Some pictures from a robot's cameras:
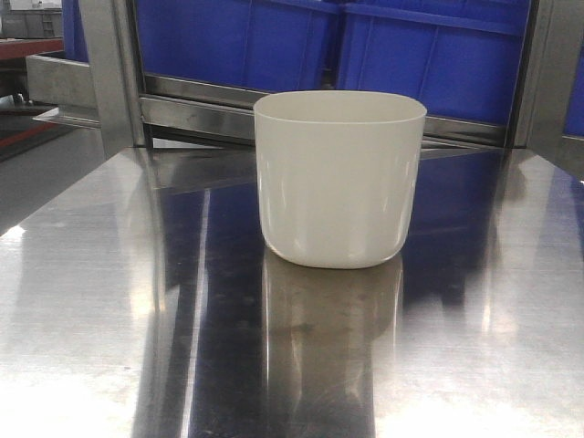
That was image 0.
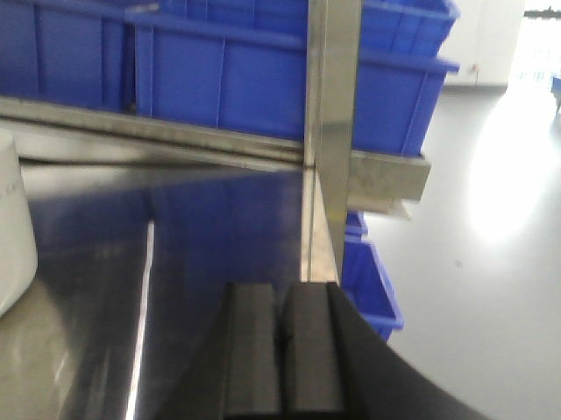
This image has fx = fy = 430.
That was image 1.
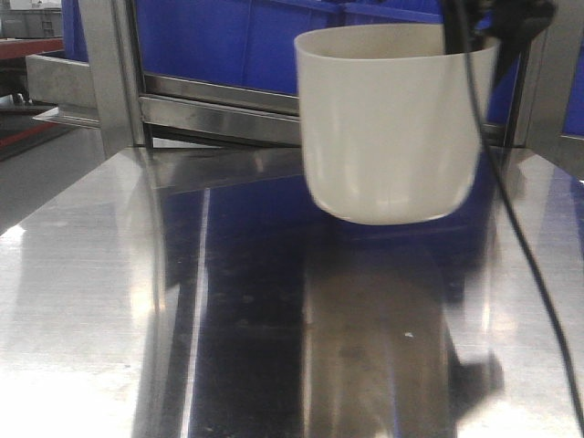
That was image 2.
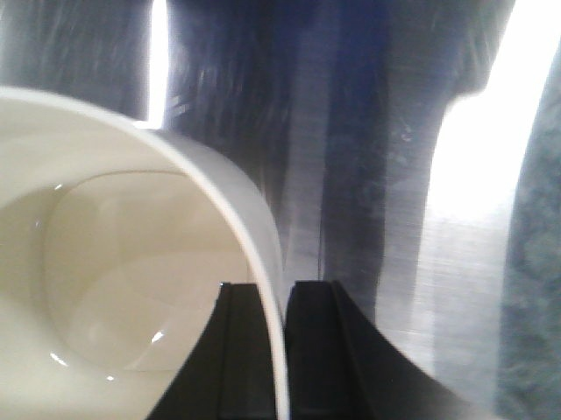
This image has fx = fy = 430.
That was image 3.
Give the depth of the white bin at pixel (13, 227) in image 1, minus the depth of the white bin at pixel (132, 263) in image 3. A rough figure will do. 14 cm
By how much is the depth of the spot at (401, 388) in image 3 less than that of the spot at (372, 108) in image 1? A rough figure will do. 54 cm
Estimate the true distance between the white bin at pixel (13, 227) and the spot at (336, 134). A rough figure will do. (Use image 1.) 40 cm
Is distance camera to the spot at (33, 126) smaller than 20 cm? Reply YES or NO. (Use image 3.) YES
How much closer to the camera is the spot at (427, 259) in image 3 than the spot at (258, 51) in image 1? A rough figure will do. 36 cm
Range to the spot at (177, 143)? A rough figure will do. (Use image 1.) 64 cm
